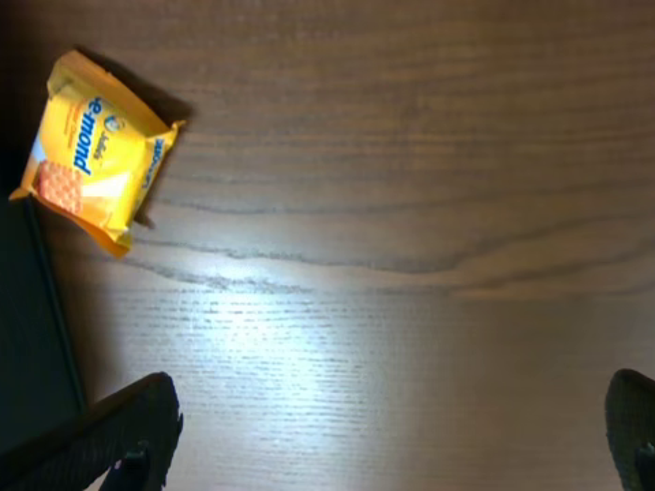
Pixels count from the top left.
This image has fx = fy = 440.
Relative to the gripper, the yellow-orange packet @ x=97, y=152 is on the left.
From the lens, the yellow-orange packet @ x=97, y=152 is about 20cm away.
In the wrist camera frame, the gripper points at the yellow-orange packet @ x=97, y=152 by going up.
